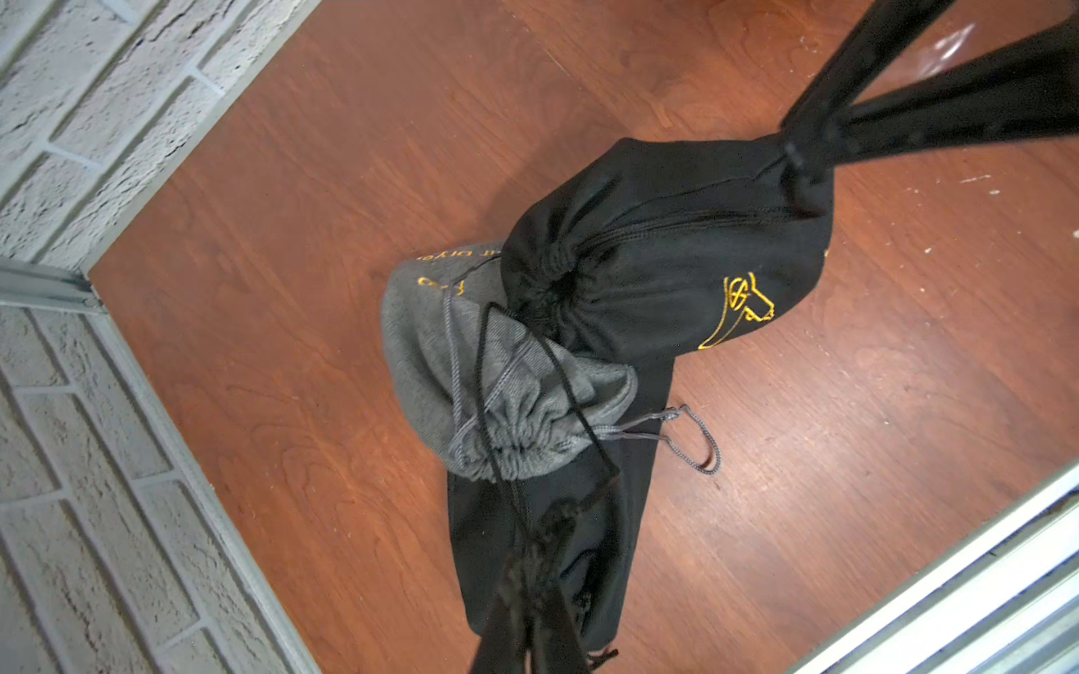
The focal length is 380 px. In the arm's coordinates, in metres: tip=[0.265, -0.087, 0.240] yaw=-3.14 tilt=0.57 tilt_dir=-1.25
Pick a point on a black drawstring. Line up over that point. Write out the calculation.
Black drawstring: at (479, 389)
Where the gripper would land: (584, 432)
Gap right in the image ≈ -0.048 m
Gap up in the image ≈ 0.037 m
Image right, in the arm's axes = (cos(yaw), sin(yaw)) = (cos(-3.14), sin(-3.14)) = (-1.000, -0.002)
Image up, in the arm's axes = (-sin(yaw), cos(yaw)) = (0.002, -1.000)
Move = gap right × image right + gap up × image up = -0.048 × (-1.000, -0.002) + 0.037 × (0.002, -1.000) = (0.048, -0.037) m
Target = tip + move = (0.265, -0.087) + (0.048, -0.037) = (0.313, -0.124) m
Distance to move = √(0.048² + (-0.037)²) = 0.061 m
Lined up before the move (within 0.02 m)? 0.061 ≥ 0.02, so no
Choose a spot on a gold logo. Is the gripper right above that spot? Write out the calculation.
Gold logo: at (738, 296)
Where the gripper would land: (584, 432)
Gap right in the image ≈ 0.097 m
Gap up in the image ≈ 0.088 m
Image right, in the arm's axes = (cos(yaw), sin(yaw)) = (cos(-3.14), sin(-3.14)) = (-1.000, -0.002)
Image up, in the arm's axes = (-sin(yaw), cos(yaw)) = (0.002, -1.000)
Move = gap right × image right + gap up × image up = 0.097 × (-1.000, -0.002) + 0.088 × (0.002, -1.000) = (-0.097, -0.088) m
Target = tip + move = (0.265, -0.087) + (-0.097, -0.088) = (0.168, -0.175) m
Distance to move = √((-0.097)² + (-0.088)²) = 0.131 m
Lined up (within 0.02 m)? 0.131 ≥ 0.02, so no
